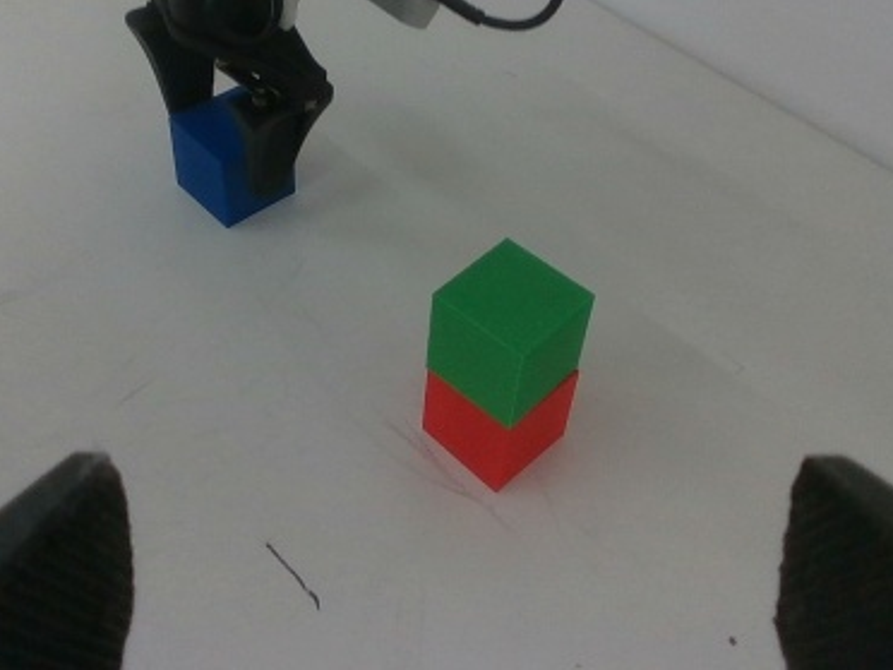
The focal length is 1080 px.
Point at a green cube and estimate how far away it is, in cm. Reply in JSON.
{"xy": [512, 315], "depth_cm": 45.5}
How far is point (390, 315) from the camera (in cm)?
58.9
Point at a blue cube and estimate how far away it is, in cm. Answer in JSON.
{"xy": [214, 169], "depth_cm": 59.9}
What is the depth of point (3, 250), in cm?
60.3
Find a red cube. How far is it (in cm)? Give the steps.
Location: (493, 433)
Opposite edges: (426, 431), (562, 431)
Span in pixels = 562 - 426 = 136 px
Real span ≈ 6.6 cm
Depth = focal length * real span / span in pixels = 1080 * 6.6 / 136 = 52.4 cm
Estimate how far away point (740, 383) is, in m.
0.574
